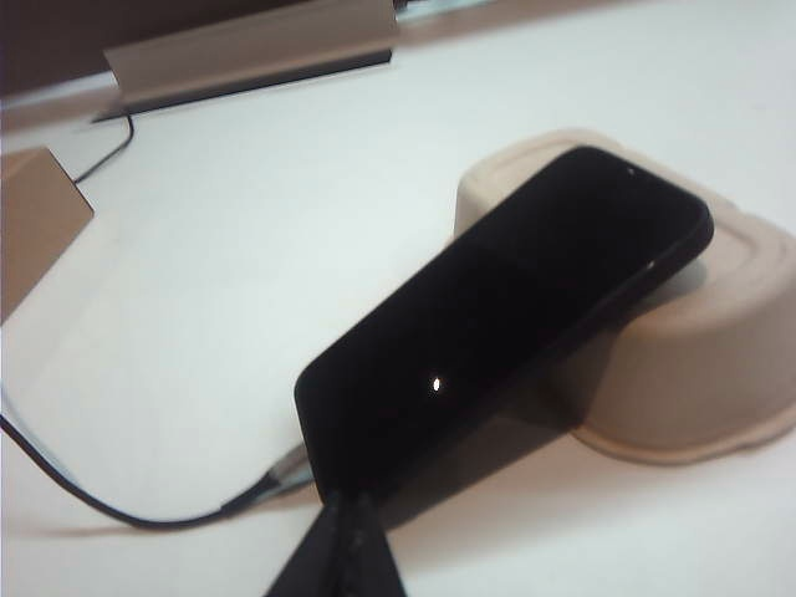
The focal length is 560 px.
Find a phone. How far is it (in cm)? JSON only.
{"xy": [595, 230], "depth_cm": 20.3}
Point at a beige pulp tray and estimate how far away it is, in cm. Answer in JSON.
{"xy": [689, 382], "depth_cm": 19.4}
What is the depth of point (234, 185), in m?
0.459
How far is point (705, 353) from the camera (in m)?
0.190
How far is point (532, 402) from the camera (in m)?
0.238
